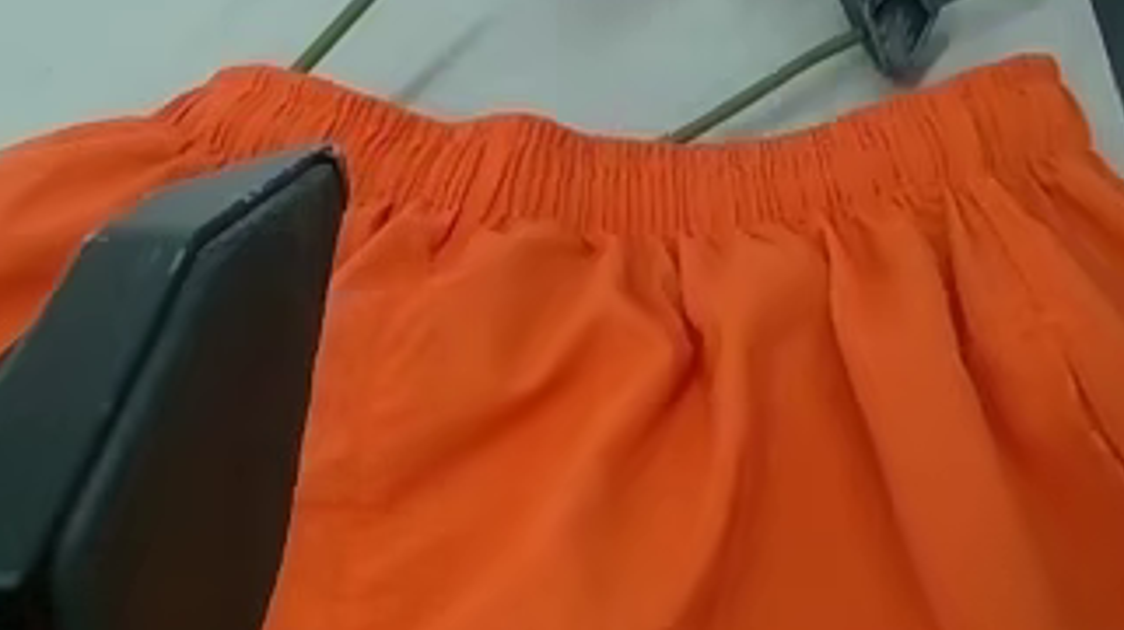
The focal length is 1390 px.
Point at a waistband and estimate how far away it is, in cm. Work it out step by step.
Pixel: (1006, 120)
Opposite edges: (198, 153), (1087, 142)
Apparent size = sqrt((1087 - 198)**2 + (153 - 142)**2) = 889 px
Real size ~ 21.4 cm
Depth = focal length * real size / apparent size = 1390 * 21.4 / 889 = 33.5 cm
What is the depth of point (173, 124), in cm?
35.3
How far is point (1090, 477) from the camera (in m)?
0.249
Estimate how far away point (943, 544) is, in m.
0.240
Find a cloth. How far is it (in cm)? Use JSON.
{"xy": [821, 505], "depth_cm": 25.6}
